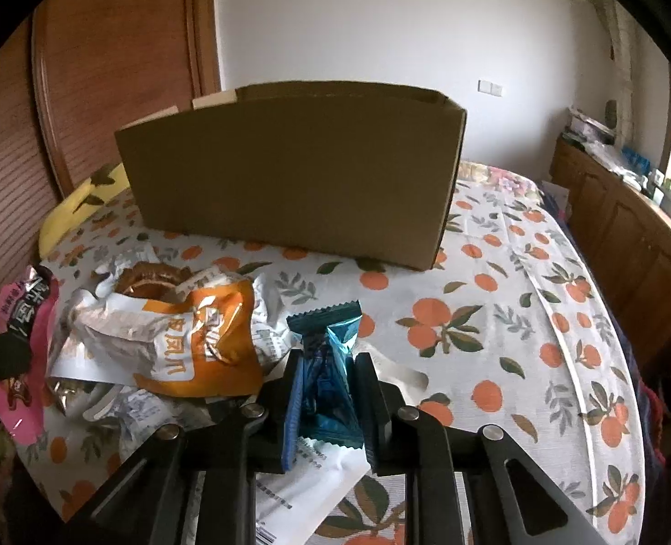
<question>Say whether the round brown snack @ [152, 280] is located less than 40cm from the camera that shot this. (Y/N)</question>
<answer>Y</answer>
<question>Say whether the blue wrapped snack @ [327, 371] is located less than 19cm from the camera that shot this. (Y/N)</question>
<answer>Y</answer>
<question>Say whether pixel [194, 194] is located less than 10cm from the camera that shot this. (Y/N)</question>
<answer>N</answer>
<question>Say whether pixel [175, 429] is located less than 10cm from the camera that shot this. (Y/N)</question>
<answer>Y</answer>
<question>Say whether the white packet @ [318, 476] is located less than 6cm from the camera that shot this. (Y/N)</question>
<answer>N</answer>
